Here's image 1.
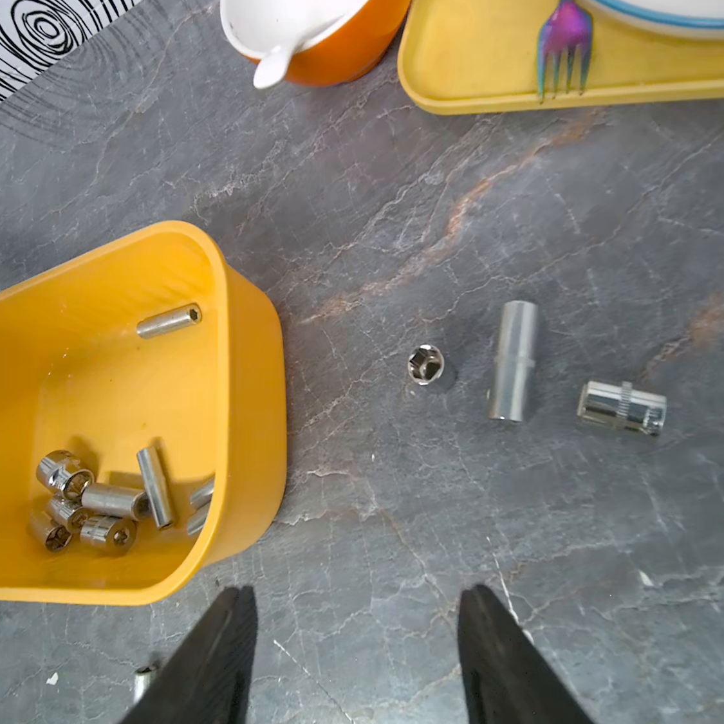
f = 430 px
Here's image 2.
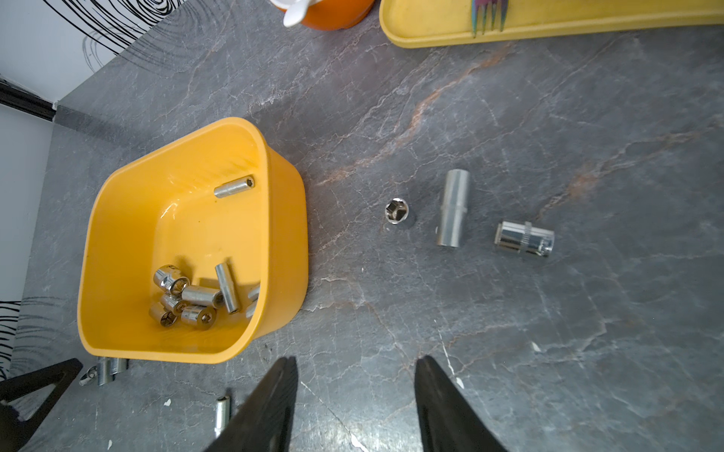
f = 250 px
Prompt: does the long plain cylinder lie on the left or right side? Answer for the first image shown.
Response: right

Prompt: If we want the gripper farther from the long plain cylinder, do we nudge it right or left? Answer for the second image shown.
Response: right

